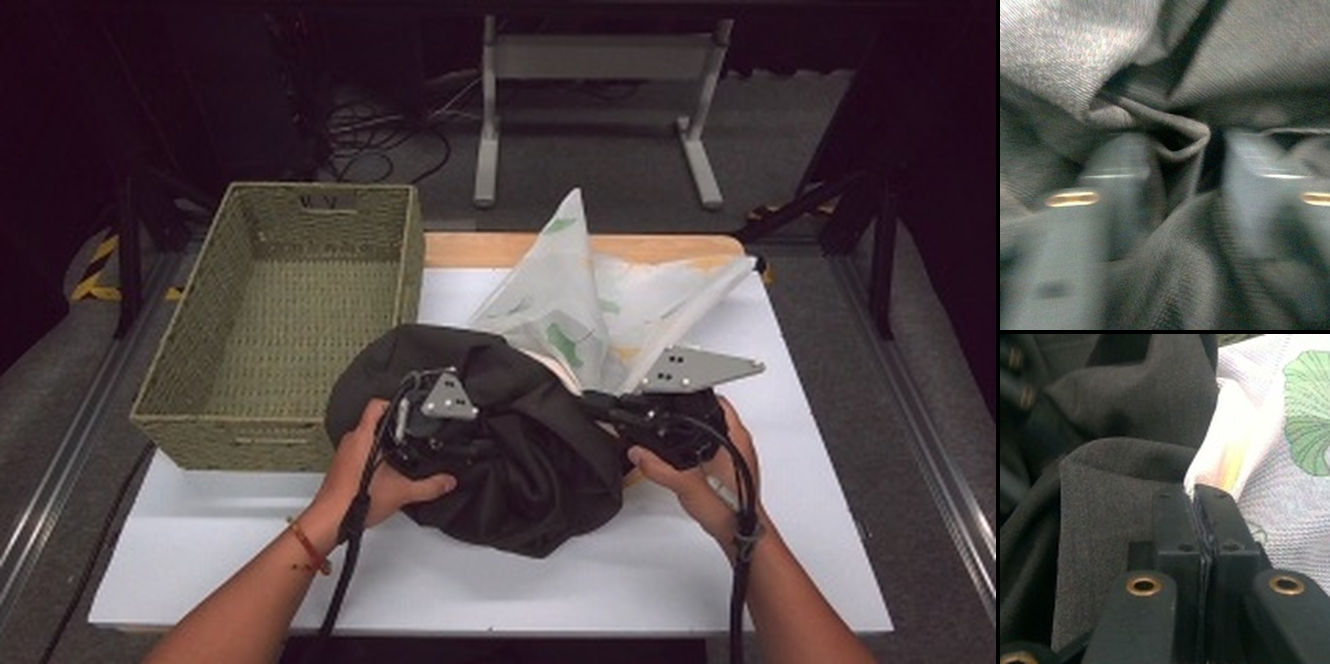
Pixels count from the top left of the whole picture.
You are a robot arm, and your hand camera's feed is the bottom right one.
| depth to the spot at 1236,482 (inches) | 6.1 |
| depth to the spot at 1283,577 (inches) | 2.9 |
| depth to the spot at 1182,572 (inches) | 3.1 |
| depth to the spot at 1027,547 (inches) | 6.3 |
